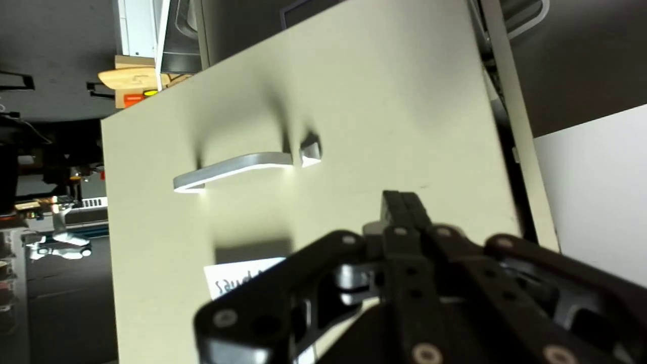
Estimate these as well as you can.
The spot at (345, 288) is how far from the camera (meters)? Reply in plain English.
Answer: The camera is separated from the spot at (345, 288) by 0.122 m.
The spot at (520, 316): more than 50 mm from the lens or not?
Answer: yep
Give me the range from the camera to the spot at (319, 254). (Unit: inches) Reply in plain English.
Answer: The range from the camera to the spot at (319, 254) is 4.4 in.
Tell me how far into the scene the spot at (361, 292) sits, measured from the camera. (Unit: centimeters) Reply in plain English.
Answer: Looking through the camera, the spot at (361, 292) is about 12.4 cm away.
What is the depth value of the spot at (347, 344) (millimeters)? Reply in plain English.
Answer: The depth of the spot at (347, 344) is 82 mm.
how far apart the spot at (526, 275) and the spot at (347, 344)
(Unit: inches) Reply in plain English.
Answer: Between the spot at (526, 275) and the spot at (347, 344), the distance is 2.5 in.
